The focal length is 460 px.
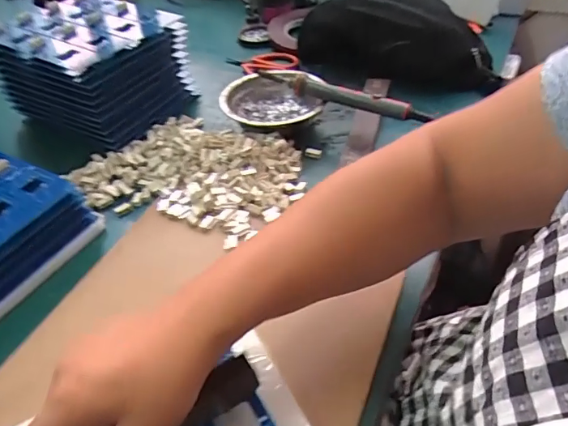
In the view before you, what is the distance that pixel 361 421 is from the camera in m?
0.314

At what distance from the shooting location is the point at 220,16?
2.703 feet

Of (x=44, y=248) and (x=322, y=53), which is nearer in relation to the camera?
(x=44, y=248)

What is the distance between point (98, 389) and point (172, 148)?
1.063 feet

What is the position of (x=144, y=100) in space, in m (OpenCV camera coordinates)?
(-0.168, -0.136, 0.549)

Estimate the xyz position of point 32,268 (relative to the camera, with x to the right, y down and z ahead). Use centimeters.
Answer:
(-22.6, 5.0, 40.9)

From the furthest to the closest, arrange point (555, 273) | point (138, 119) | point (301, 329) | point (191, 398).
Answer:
point (138, 119)
point (301, 329)
point (191, 398)
point (555, 273)

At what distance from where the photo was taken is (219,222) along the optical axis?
0.442 m

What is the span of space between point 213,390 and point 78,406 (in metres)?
0.078

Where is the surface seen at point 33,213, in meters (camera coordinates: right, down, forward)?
(-0.222, 0.000, 0.405)

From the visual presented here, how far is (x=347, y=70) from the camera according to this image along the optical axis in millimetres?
631

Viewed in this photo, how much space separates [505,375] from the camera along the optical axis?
193 mm

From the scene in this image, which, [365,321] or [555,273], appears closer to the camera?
[555,273]

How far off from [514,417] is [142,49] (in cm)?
48.6

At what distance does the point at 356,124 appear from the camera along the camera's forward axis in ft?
1.699

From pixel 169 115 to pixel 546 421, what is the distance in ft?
1.742

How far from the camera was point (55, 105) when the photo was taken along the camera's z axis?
1.770 feet

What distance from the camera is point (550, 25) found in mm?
700

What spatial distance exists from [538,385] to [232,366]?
0.173 meters

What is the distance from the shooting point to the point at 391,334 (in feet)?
1.177

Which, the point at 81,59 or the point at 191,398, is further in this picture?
the point at 81,59

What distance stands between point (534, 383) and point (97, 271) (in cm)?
36.9

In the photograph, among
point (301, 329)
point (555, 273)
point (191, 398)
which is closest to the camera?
point (555, 273)
